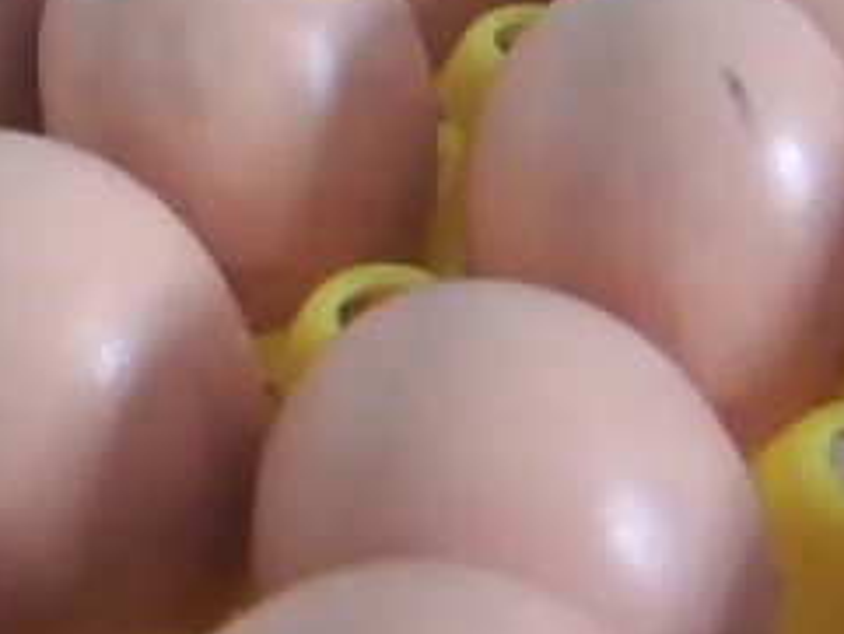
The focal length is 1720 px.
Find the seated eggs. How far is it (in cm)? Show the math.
Position in the image: (495, 460)
Edges: (286, 410), (763, 539)
Size in pixels = sqrt((763 - 286)^2 + (539 - 410)^2) = 494 px
Actual size: about 3.7 cm
Depth = focal length * actual size / size in pixels = 1720 * 3.7 / 494 = 12.9 cm
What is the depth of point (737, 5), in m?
0.15
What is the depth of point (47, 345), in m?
0.14
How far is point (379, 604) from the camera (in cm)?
9.6
